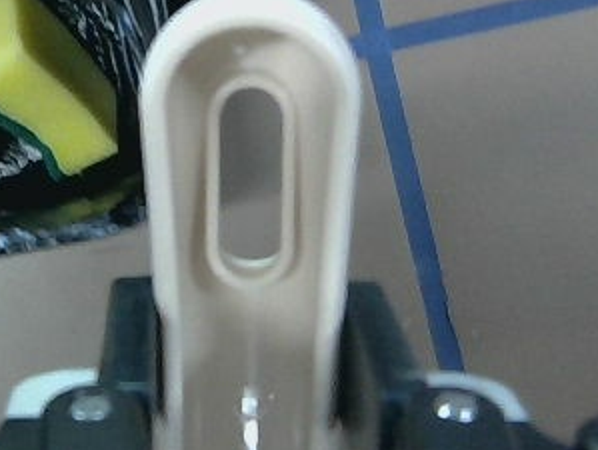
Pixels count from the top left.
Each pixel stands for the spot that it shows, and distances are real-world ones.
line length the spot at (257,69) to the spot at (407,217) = 23 cm
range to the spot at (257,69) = 14 cm
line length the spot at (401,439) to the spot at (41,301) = 27 cm
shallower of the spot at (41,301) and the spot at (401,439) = the spot at (401,439)
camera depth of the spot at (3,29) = 32 cm
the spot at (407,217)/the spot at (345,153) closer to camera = the spot at (345,153)
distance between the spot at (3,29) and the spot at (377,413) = 24 cm
